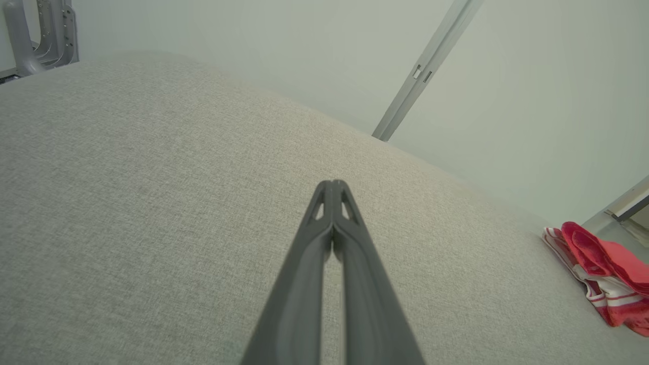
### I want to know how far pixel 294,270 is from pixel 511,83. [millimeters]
Around 946 mm.

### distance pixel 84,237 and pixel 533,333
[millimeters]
Around 440 mm.

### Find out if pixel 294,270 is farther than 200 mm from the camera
No.

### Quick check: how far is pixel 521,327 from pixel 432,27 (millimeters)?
Around 707 mm.

